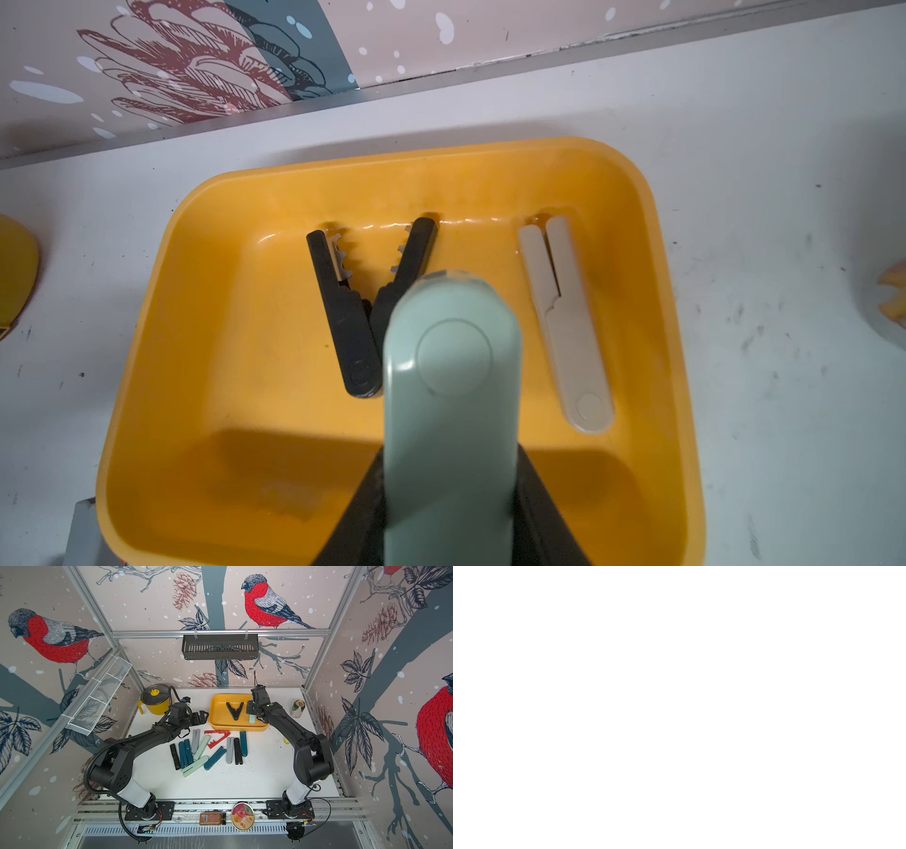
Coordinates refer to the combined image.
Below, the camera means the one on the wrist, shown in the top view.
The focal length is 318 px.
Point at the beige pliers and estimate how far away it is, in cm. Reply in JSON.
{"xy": [570, 325], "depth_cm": 21.8}
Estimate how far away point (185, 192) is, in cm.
35.7
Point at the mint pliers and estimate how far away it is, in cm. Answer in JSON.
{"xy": [452, 393], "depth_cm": 7.2}
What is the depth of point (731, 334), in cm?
22.4
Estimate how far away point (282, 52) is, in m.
0.342
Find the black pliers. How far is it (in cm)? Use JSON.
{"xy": [350, 319], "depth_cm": 24.4}
